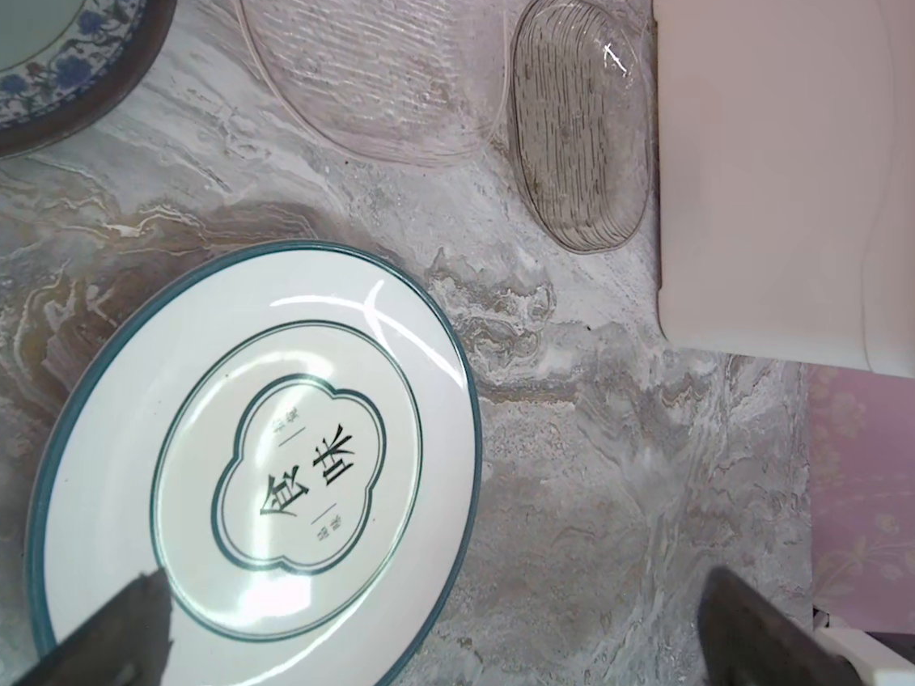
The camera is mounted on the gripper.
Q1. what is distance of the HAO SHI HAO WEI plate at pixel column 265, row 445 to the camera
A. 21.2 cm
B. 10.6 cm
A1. A

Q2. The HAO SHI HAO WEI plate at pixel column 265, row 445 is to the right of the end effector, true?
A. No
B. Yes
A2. A

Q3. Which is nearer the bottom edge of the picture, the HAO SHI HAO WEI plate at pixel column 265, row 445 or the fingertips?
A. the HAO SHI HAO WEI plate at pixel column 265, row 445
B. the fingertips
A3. B

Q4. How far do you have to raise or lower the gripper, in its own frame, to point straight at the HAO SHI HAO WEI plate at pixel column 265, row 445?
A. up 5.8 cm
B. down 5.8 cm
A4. B

